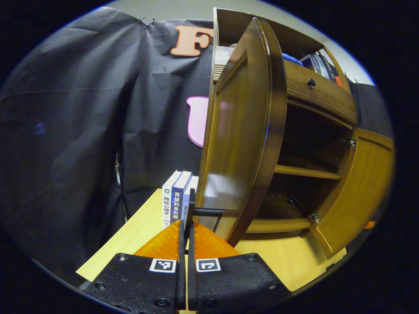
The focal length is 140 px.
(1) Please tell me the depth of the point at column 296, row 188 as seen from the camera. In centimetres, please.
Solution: 69.3 cm
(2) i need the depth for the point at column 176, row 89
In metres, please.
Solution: 0.595 m
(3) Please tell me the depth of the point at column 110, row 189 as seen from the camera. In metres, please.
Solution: 0.526 m
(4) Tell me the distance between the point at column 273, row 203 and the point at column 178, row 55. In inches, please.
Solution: 39.9 in
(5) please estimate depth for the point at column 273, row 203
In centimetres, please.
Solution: 62.0 cm
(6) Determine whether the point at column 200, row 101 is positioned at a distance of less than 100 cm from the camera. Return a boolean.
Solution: True
